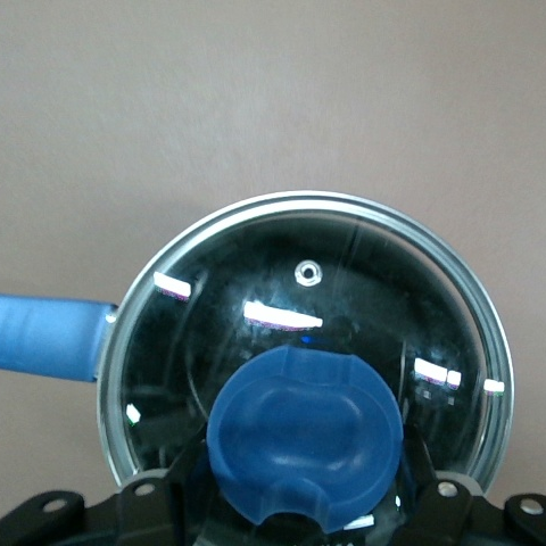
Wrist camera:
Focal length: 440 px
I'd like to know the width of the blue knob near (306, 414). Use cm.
5.8 cm
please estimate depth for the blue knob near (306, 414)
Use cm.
13.3 cm
